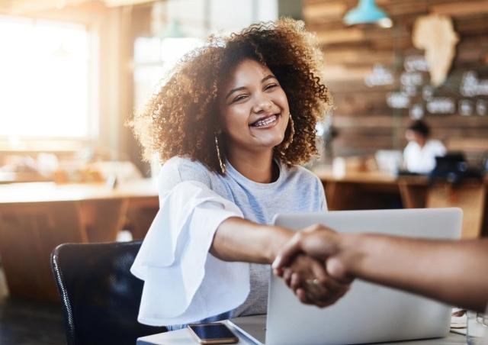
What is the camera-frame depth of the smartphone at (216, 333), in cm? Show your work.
Opposite edges: (188, 326), (238, 341)
Physical size across the view: about 10.1 cm
Apparent size = sqrt((238 - 188)^2 + (341 - 326)^2) = 52 px
Focal length: about 700 px
Depth = focal length * physical size / apparent size = 700 * 10.1 / 52 = 136.0 cm
